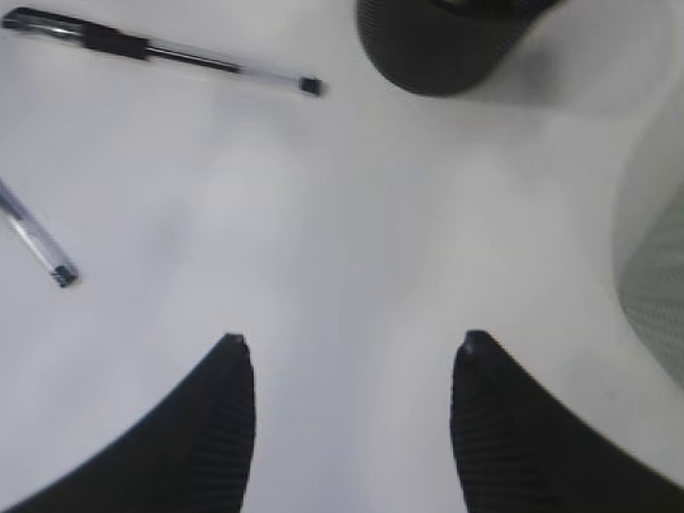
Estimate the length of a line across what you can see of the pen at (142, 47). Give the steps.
Physical size ≈ 15.2 cm
Opposite edges: (6, 15), (322, 91)
Size in pixels = √((322 - 6)² + (91 - 15)²) = 325 px
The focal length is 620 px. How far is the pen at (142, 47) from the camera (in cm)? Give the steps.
Distance = focal length × physical size / size in pixels = 620 × 15.2 / 325 = 29.0 cm
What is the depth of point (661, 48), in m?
0.318
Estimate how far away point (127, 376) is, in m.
0.290
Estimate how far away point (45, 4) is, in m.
0.301
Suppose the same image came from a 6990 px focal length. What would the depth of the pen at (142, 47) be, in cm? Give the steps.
Distance = focal length × physical size / size in pixels = 6990 × 15.2 / 325 = 326.9 cm
